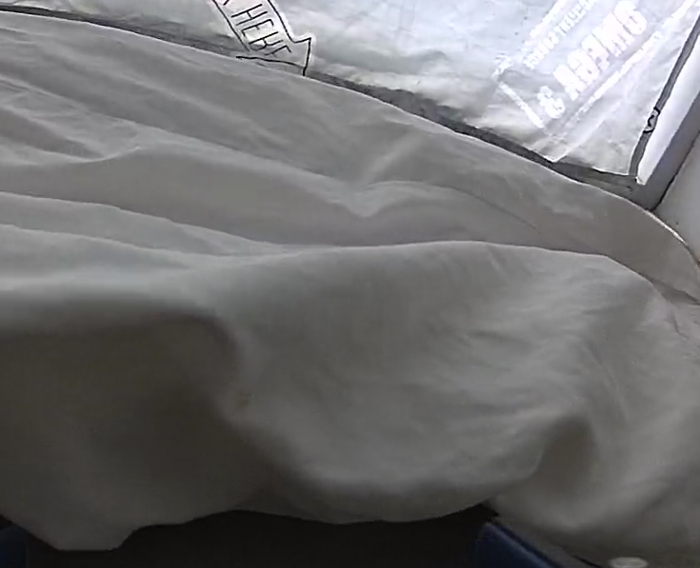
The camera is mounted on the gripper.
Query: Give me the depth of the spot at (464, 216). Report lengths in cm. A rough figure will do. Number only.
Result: 33
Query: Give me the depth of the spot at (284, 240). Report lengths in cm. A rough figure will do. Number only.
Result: 29
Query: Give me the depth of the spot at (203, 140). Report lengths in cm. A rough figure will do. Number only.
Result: 32
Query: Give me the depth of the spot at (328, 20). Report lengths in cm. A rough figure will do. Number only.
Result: 52
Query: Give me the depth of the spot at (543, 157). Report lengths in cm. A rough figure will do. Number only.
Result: 59
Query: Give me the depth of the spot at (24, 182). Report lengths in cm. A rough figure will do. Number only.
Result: 25
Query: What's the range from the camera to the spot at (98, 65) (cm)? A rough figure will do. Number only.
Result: 32
